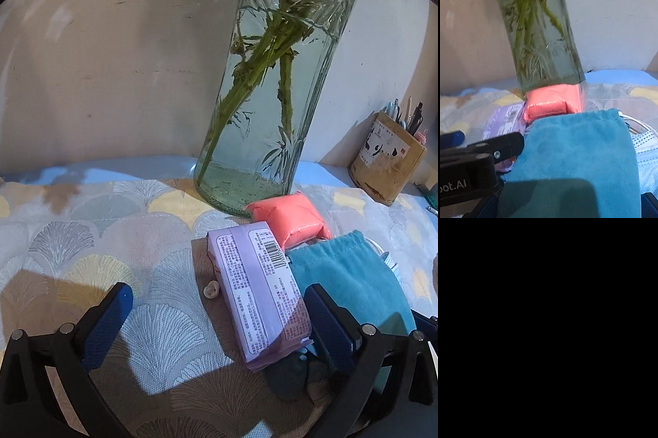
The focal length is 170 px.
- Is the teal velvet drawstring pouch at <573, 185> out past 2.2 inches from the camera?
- Yes.
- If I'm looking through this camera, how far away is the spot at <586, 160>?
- 4.2 inches.
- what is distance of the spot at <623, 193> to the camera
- 3.2 inches.
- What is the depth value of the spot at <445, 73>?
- 13.2 inches.
